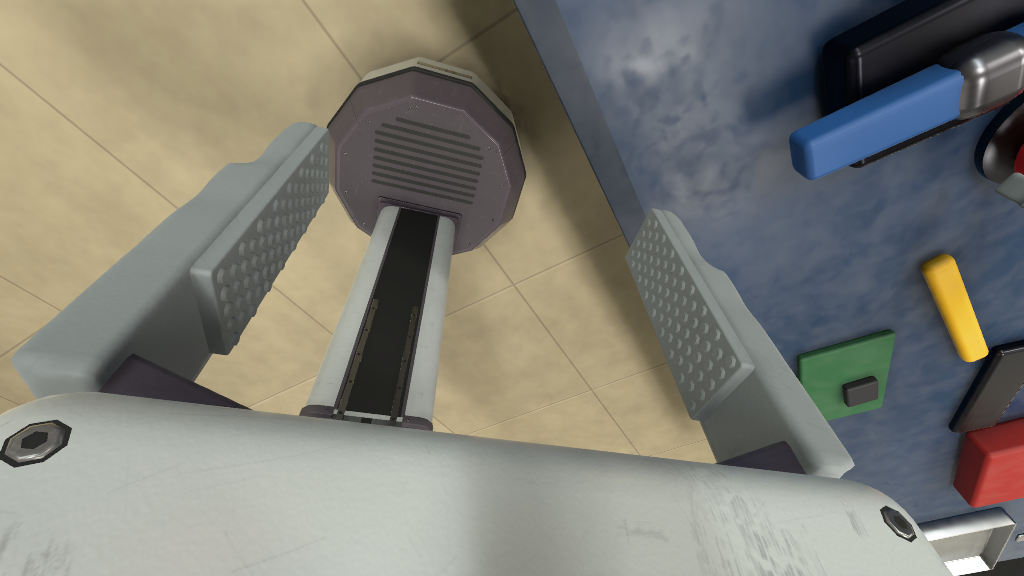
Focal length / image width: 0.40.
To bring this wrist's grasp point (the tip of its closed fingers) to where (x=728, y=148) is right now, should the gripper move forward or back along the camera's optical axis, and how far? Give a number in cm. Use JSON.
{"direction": "forward", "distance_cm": 33.0}

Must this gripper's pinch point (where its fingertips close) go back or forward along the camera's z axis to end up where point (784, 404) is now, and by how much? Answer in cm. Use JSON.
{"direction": "back", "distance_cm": 5.7}

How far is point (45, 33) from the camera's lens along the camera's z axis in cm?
110.5

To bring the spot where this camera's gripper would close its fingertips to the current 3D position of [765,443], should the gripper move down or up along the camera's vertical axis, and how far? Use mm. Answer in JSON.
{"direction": "down", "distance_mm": 61}

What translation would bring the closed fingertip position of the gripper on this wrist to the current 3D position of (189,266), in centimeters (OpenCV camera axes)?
(-4.8, 2.5, -7.1)

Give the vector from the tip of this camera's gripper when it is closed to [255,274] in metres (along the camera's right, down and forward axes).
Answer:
(-0.049, 0.026, -0.052)

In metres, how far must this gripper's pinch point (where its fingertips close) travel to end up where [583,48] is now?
0.335

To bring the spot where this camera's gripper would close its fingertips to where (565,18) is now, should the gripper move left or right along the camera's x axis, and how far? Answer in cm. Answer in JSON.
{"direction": "right", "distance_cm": 5.4}

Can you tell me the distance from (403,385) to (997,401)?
107.0cm

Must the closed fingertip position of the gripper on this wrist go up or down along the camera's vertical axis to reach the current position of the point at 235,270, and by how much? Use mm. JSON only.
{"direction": "down", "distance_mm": 26}

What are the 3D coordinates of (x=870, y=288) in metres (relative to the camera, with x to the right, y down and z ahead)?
(0.514, 0.001, 0.616)

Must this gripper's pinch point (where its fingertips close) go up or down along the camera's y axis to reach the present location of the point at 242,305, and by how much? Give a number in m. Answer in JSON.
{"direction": "down", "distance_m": 0.033}

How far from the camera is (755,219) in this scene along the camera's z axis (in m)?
0.534

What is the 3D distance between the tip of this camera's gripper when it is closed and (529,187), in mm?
1328

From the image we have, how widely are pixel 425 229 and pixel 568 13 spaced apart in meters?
0.784

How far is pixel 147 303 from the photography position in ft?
0.210

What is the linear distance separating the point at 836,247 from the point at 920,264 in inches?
5.42

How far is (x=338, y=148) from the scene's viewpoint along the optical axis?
1.072 m

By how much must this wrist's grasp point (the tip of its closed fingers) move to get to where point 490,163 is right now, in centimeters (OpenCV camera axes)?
(-5.0, -29.3, 96.8)

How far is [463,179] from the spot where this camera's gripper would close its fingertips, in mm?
1032
